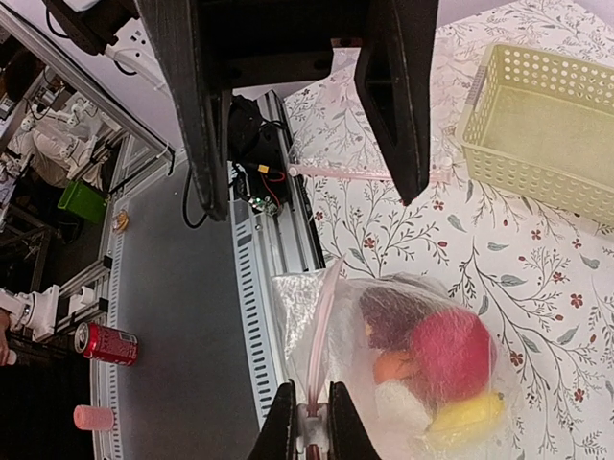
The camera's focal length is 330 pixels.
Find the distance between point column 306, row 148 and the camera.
From the viewpoint of this photo, point column 306, row 148 is 0.553 meters away.

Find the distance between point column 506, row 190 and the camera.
From the viewpoint of this photo, point column 506, row 190 is 0.364 meters away.

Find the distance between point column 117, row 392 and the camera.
From the viewpoint of this photo, point column 117, row 392 is 0.512 meters away.

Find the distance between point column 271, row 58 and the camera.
From the viewpoint of this photo, point column 271, row 58 is 0.125 meters away.

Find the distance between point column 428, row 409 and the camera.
From the viewpoint of this photo, point column 428, row 409 is 0.229 meters away.

